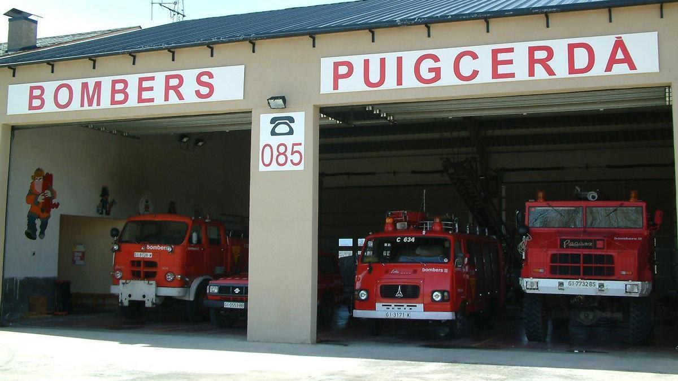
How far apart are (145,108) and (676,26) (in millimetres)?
9217

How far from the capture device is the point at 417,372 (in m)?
8.77

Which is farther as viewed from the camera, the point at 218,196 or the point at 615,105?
the point at 218,196

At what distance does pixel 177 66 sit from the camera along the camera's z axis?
1300 cm

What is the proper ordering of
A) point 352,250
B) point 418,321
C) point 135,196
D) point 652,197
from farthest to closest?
1. point 352,250
2. point 652,197
3. point 135,196
4. point 418,321

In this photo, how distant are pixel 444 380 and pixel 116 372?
13.3 feet

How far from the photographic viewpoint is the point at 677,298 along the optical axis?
19.0m

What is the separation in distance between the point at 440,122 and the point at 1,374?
16.8 metres

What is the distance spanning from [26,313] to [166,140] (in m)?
6.98

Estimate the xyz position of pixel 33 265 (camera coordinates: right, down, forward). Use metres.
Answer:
(-6.89, 1.68, 15.61)

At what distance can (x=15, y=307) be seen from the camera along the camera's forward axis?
14992 millimetres

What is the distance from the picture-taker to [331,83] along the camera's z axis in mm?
12000

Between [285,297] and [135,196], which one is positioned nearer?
[285,297]

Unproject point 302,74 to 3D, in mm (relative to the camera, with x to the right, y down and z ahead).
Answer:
(-643, -2045, 12211)

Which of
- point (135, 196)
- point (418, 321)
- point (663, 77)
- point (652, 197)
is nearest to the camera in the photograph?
point (663, 77)

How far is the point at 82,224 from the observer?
18469 millimetres

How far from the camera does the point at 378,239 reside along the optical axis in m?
13.1

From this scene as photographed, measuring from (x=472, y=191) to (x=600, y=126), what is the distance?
4.59 meters

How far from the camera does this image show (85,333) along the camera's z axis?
12.9m

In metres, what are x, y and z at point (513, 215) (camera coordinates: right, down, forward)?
(6.42, 0.91, 25.41)

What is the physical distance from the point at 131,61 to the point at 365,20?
15.0ft

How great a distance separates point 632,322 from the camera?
458 inches
